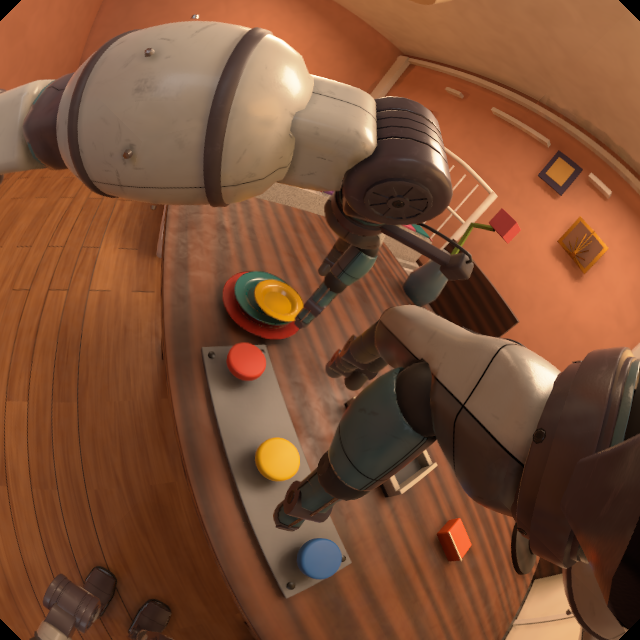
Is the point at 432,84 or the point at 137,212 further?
the point at 432,84

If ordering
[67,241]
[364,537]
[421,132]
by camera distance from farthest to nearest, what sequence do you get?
[67,241] > [364,537] > [421,132]

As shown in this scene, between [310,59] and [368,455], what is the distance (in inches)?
203.54

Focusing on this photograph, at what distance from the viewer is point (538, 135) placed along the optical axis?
66.52 inches

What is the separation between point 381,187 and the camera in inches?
6.07

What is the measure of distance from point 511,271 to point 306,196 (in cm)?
236.4

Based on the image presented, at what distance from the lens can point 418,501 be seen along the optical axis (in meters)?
0.35

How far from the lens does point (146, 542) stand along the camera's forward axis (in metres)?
0.52

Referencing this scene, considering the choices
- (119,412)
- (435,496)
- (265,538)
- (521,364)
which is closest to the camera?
(521,364)

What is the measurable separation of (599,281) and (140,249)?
3784mm

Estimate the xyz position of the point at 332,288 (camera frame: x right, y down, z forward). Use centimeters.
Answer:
(1.5, -3.8, 31.8)

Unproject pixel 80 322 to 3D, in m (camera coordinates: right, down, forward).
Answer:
(-1.067, 0.011, 0.833)

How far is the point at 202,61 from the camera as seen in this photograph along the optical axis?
73mm

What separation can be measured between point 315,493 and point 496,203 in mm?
3385

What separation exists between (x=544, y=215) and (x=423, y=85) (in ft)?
9.72

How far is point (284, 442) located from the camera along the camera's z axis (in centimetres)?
27.8

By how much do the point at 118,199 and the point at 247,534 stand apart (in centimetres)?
210.0

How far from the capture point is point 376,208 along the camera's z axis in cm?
17.9

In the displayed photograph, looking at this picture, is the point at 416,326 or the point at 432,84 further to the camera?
the point at 432,84

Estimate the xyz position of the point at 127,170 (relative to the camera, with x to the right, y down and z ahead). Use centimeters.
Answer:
(-10.7, -8.3, 10.3)

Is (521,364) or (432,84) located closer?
(521,364)

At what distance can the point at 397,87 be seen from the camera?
3.27m

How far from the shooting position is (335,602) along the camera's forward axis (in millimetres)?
191
